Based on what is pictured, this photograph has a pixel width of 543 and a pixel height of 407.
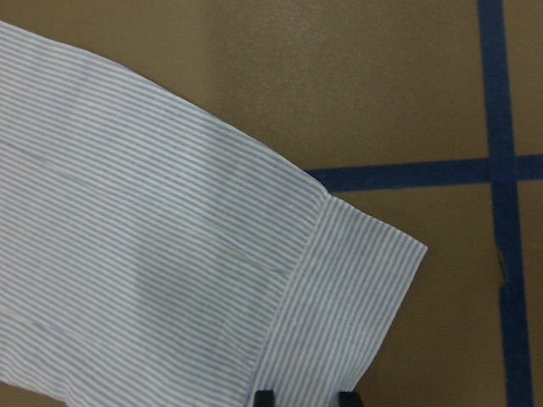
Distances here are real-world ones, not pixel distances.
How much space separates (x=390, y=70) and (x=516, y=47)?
50mm

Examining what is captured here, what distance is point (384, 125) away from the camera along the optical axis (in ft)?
0.526

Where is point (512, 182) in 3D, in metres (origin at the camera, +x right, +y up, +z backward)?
(0.094, 0.008, -0.155)

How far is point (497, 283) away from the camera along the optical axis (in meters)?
0.153

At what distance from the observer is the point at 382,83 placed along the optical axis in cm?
16.1

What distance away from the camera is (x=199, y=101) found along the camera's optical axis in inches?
6.62

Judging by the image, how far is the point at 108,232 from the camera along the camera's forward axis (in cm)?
16.8

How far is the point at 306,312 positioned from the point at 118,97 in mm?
122

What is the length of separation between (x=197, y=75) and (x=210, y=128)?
0.024 m

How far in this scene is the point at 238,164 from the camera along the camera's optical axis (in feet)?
0.539

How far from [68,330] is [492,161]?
0.616 feet

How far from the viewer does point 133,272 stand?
0.542 feet

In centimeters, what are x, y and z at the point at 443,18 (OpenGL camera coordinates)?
(7.0, 7.5, -16.0)

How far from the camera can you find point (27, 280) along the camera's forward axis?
17.0 centimetres

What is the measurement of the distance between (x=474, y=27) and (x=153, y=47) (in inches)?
5.31

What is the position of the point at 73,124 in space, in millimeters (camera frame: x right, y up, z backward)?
(-88, 34, -173)

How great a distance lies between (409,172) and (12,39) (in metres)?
0.186

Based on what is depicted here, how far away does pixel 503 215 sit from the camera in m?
0.154
